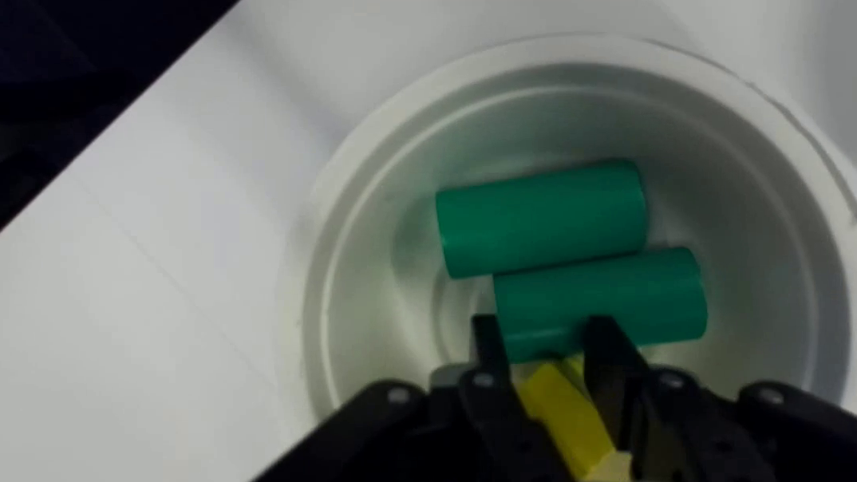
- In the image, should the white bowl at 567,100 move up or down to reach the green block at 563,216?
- Down
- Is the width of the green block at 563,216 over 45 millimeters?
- No
